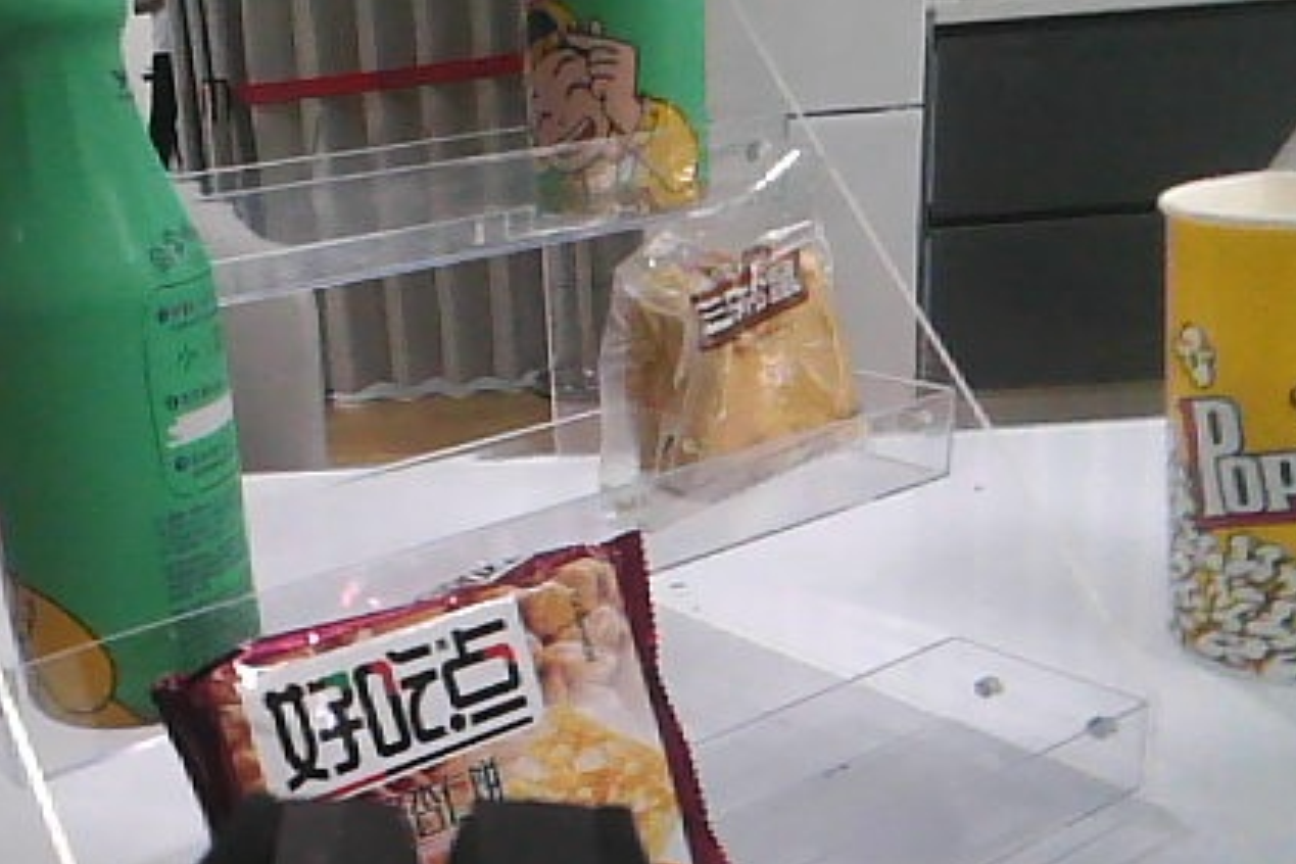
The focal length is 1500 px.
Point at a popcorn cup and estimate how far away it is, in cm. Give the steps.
Location: (1291, 421)
Opposite edges: (1286, 173), (1286, 681)
Span in pixels = 681 − 173 = 508 px
True span ≈ 19.6 cm
Distance from the camera = focal length × true span ÷ span in pixels = 1500 × 19.6 ÷ 508 = 57.9 cm
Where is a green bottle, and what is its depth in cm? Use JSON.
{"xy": [93, 360], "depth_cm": 35.7}
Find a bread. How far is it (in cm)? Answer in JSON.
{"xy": [727, 350], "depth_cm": 48.1}
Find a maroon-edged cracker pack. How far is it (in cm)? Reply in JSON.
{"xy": [467, 712], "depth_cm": 38.0}
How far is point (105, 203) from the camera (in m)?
0.356
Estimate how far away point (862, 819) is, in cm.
50.9
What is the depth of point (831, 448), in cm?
51.2
